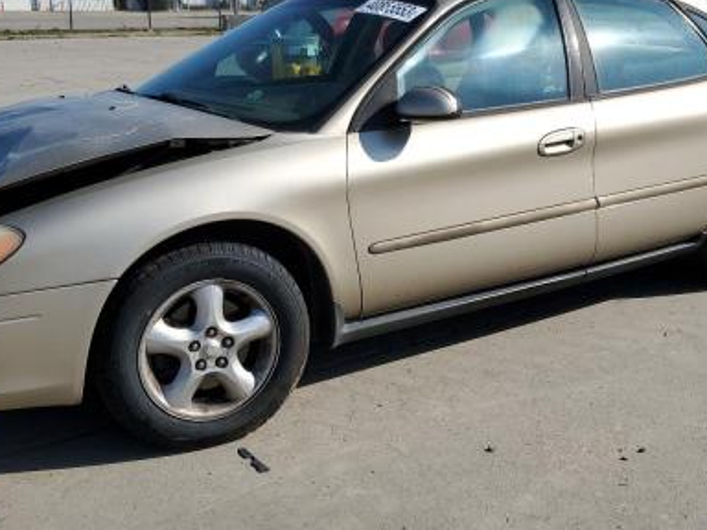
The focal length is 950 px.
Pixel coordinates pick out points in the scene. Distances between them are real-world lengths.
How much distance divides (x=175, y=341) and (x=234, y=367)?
231 millimetres

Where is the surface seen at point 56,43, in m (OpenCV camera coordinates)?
(-8.49, -6.34, 26.73)

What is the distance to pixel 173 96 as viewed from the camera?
3965 mm

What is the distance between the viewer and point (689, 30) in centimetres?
438

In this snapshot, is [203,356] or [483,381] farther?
[483,381]

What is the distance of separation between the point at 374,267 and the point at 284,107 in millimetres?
697

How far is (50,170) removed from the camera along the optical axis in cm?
294

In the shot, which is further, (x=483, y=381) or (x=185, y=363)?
(x=483, y=381)

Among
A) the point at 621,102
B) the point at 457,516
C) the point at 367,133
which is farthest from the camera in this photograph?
the point at 621,102

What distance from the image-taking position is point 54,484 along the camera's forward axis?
9.81 ft

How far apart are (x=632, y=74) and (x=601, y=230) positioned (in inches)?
27.8

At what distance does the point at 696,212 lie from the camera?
14.3ft

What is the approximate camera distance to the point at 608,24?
13.4 ft

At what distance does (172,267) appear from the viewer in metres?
2.96

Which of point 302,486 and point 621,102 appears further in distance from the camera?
point 621,102

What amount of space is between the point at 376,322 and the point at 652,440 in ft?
3.36

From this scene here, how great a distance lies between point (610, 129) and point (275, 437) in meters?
1.86

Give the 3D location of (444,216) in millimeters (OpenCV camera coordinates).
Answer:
(335, -180, 3507)

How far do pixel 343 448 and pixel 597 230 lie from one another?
4.89ft

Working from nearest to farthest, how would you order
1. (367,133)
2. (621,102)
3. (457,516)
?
(457,516) → (367,133) → (621,102)

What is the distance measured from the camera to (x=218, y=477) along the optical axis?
3.03 meters

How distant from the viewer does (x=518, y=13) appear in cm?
383

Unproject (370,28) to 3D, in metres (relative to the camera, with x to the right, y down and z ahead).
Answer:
(0.07, -0.92, 3.67)
